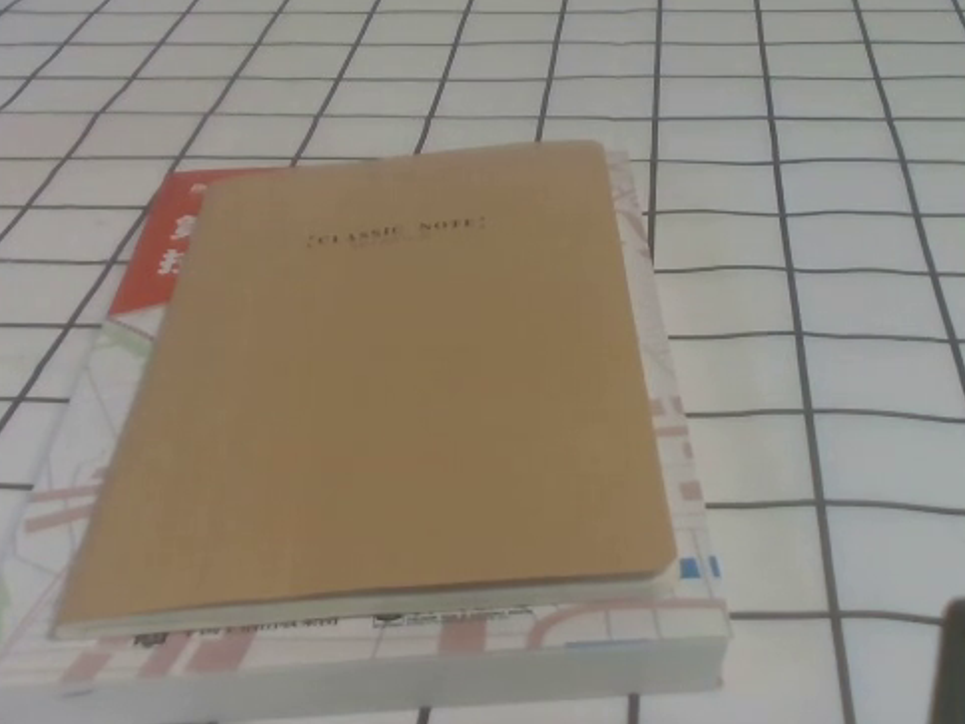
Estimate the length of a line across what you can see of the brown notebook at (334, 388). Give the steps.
Actual size ≈ 14.2 cm
Edge pixels: (135, 403), (640, 366)
Size in pixels = √((640 - 135)² + (403 - 366)²) = 506 px
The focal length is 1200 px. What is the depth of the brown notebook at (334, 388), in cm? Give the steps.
Depth = focal length × actual size / size in pixels = 1200 × 14.2 / 506 = 33.7 cm
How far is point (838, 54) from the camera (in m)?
0.562
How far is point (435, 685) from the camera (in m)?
0.273
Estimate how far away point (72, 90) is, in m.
0.563
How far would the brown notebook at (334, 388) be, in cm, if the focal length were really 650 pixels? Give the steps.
Depth = focal length × actual size / size in pixels = 650 × 14.2 / 506 = 18.2 cm
